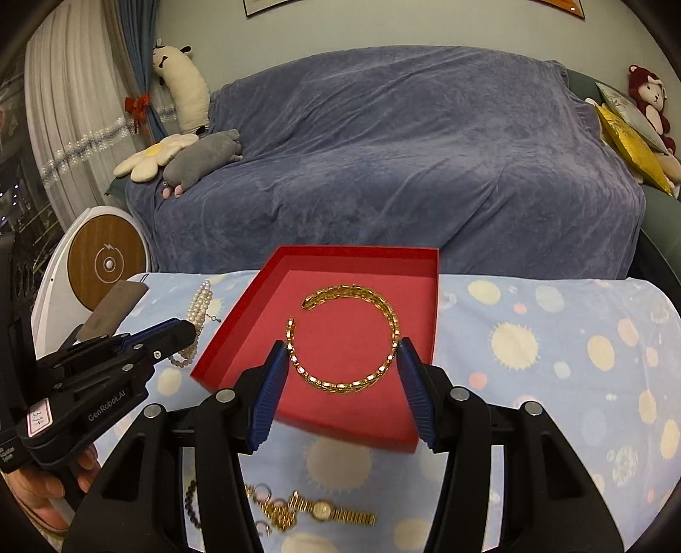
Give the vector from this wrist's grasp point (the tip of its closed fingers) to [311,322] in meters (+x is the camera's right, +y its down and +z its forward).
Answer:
(-0.039, 0.023, 0.207)

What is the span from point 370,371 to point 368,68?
122.9 centimetres

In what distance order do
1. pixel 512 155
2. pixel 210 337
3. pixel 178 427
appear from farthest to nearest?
1. pixel 512 155
2. pixel 210 337
3. pixel 178 427

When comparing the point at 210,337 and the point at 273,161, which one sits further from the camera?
the point at 273,161

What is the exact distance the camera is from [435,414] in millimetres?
67

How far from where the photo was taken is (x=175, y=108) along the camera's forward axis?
4.317 feet

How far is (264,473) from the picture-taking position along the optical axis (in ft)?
0.634

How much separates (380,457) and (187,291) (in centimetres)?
42.9

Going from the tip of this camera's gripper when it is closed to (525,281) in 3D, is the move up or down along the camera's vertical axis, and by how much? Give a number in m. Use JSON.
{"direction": "up", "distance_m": 0.028}

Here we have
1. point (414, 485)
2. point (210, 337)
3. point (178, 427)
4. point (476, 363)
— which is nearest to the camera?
point (178, 427)

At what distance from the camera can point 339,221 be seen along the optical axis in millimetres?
787

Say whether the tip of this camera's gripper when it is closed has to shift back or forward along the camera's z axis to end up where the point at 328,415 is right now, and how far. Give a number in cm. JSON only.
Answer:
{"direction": "forward", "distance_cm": 10.7}

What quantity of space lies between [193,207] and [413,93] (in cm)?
102.4

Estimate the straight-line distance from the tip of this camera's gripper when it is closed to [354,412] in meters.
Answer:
0.145

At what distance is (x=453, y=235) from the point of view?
703 mm

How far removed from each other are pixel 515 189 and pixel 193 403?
34.24 inches

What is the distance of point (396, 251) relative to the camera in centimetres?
34.4

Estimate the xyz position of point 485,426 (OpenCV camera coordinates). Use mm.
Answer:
(40, 41, 55)

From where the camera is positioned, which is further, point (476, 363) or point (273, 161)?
point (273, 161)

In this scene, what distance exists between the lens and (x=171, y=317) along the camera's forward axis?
1.266ft

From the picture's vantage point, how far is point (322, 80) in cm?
98.6

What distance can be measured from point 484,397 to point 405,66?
1.268 meters

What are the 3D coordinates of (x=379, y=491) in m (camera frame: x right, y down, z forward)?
(0.034, 0.187, 0.169)

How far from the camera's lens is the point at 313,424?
7.74 inches

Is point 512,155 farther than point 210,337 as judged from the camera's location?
Yes

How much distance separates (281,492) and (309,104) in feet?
4.242

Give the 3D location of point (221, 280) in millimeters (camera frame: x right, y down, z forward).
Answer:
(-213, 9, 435)
